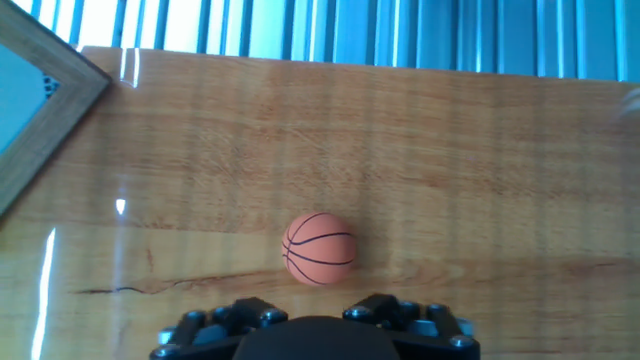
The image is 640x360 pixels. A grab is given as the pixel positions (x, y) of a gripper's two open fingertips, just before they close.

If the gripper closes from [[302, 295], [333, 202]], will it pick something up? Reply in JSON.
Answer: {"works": true}

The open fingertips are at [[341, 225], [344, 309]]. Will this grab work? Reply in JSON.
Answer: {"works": false, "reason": "finger_hits_object"}

